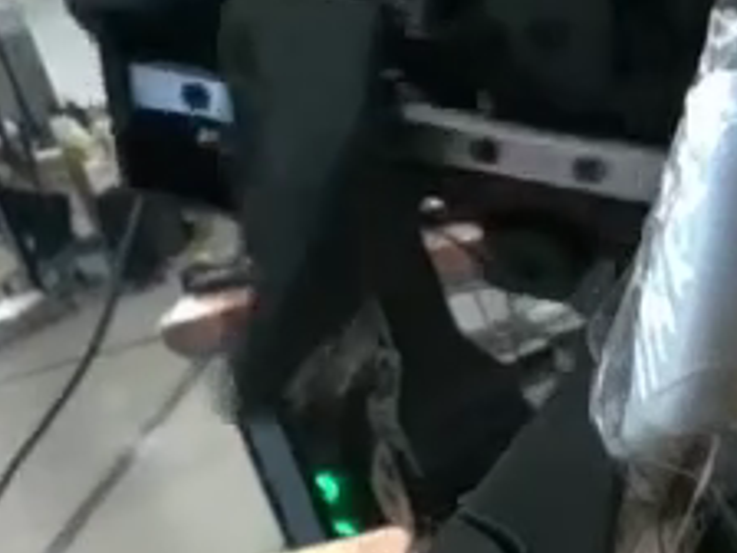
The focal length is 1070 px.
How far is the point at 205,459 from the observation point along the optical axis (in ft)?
11.64

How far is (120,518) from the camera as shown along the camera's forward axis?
130.42 inches

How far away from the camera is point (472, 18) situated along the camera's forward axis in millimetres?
199

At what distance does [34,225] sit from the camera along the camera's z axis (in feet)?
16.11

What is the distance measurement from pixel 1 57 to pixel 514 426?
456.1 centimetres

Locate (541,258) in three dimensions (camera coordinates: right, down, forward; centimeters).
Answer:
(3.6, -0.4, 21.9)

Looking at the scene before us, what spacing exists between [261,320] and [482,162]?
0.06 metres

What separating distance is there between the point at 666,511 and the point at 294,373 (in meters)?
0.09

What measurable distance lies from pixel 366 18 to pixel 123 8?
5.5 centimetres

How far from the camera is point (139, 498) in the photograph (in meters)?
3.43

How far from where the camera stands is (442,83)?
20.4 centimetres

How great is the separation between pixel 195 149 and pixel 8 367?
5251mm

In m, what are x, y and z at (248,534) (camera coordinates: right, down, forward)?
(-0.301, 0.677, 2.891)

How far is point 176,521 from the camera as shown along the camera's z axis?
3161mm

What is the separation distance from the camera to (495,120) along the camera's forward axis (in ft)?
0.66

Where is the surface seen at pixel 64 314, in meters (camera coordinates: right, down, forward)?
(-1.335, 0.168, 5.065)

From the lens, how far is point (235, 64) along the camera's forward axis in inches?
7.56
